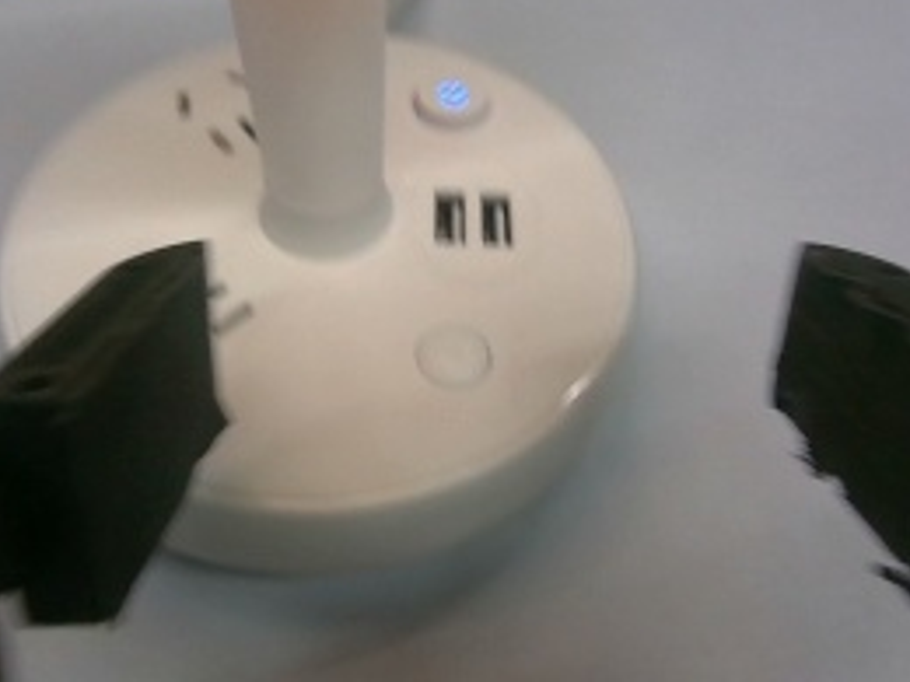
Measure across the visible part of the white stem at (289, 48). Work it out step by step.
True size ≈ 2.0 cm
Endpoints: (239, 48), (383, 48)
Size in the image = 383 - 239 = 144 px
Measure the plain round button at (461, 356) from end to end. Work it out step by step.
True size ≈ 1.2 cm
Endpoints: (418, 356), (491, 356)
Size in the image = 491 - 418 = 73 px
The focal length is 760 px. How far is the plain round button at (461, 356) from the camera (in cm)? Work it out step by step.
Distance = focal length * true size / size in the image = 760 * 1.2 / 73 = 12.5 cm
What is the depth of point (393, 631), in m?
0.125
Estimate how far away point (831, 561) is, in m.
0.137
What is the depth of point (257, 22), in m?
0.103
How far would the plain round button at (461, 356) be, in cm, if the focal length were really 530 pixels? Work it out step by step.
Distance = focal length * true size / size in the image = 530 * 1.2 / 73 = 8.7 cm
